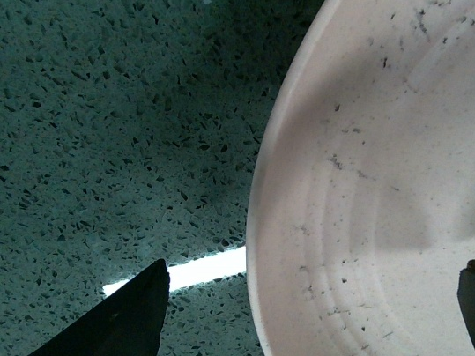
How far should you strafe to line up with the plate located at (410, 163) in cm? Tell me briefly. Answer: 3.1cm to the right, more or less.
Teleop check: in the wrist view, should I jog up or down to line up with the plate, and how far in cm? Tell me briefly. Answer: 2.4cm up in the wrist view.
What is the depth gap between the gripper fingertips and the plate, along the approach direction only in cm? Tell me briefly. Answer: Still 2.3cm.
